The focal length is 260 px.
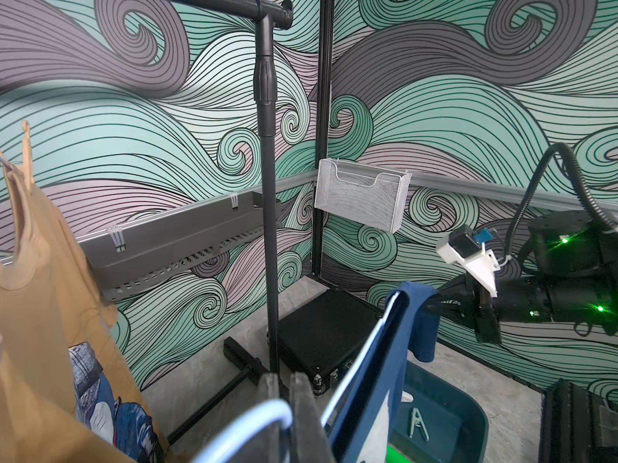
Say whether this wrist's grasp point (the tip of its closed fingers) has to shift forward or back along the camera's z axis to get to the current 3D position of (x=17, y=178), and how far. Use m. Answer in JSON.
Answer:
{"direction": "forward", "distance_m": 0.129}

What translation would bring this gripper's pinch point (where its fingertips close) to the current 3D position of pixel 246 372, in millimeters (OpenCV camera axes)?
(-147, 276, 531)

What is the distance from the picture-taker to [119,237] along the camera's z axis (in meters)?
0.46

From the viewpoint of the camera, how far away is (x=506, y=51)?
0.58 m

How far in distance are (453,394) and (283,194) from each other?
0.64 metres

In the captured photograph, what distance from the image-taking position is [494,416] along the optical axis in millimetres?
606

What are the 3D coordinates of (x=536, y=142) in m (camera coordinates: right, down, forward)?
(0.464, -0.173, 0.598)

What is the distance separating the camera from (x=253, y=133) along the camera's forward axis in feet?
2.25

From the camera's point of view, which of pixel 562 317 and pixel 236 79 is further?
pixel 236 79

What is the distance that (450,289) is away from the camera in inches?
16.74

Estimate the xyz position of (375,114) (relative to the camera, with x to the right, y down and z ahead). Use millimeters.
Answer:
(185, -312, 777)

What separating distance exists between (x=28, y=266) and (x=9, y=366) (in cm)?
10.0

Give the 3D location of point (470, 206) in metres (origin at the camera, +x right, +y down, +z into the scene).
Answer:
(0.400, -0.059, 0.708)

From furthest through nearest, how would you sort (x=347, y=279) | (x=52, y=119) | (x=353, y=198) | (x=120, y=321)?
(x=347, y=279)
(x=353, y=198)
(x=120, y=321)
(x=52, y=119)

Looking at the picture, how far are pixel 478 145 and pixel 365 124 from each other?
0.29 m

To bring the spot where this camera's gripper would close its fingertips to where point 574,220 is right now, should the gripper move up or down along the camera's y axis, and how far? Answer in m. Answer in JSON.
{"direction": "up", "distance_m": 0.064}

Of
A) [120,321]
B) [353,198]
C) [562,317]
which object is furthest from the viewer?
[353,198]

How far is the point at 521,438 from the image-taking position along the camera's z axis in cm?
57.2

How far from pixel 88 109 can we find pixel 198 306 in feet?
1.62

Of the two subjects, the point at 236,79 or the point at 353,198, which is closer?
the point at 236,79

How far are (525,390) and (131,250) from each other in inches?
36.78

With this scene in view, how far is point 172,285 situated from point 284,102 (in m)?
0.56

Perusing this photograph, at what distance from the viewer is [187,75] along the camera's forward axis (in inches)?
20.37

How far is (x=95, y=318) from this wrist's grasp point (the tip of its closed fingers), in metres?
0.35

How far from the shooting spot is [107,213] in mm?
466

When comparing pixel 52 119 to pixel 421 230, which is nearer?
pixel 52 119

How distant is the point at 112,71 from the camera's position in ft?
1.37
